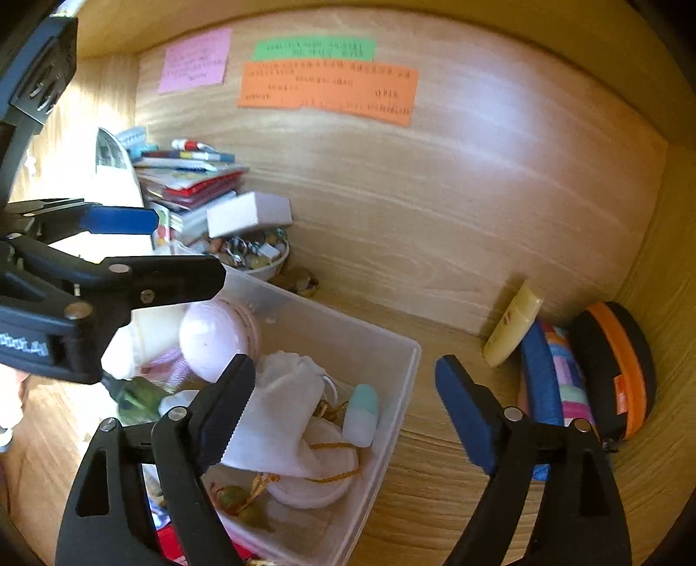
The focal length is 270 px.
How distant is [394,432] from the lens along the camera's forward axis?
0.415 feet

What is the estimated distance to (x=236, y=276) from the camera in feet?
0.703

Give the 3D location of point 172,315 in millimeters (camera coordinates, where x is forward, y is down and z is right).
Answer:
(172, 20, -130)

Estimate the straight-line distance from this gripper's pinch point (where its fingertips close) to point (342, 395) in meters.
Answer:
0.102

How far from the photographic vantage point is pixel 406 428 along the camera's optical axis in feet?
0.662

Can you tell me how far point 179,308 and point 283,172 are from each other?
195 millimetres

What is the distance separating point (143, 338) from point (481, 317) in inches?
13.50

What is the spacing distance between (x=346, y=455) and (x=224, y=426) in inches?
3.98

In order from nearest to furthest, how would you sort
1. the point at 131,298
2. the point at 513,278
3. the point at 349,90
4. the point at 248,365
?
the point at 131,298 → the point at 248,365 → the point at 349,90 → the point at 513,278

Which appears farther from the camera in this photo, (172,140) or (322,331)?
(172,140)

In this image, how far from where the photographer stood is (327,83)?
218mm

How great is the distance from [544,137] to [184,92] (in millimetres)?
453

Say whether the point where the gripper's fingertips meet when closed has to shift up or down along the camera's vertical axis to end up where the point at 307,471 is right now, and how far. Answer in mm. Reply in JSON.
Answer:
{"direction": "down", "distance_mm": 57}

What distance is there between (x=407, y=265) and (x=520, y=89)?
0.234 m

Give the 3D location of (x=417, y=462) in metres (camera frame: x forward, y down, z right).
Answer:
(0.176, 0.139, 0.059)

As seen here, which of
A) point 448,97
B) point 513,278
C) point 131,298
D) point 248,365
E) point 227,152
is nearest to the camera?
point 131,298

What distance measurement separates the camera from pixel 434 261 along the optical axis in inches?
11.26

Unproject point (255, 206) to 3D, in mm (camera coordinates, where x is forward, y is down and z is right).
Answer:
(244, -81, -87)

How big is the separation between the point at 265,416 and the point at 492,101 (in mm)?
308

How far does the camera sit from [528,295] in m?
0.220

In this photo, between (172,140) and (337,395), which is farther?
(172,140)

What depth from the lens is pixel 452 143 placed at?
21.7 centimetres

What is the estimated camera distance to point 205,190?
9.61 inches

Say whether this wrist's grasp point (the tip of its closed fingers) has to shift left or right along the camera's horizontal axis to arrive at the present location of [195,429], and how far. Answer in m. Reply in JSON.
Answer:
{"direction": "left", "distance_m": 0.045}

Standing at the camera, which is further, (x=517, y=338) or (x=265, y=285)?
(x=517, y=338)

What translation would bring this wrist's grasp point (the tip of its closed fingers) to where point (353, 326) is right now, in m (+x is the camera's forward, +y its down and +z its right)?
(0.064, -0.009, 0.005)

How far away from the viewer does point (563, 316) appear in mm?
251
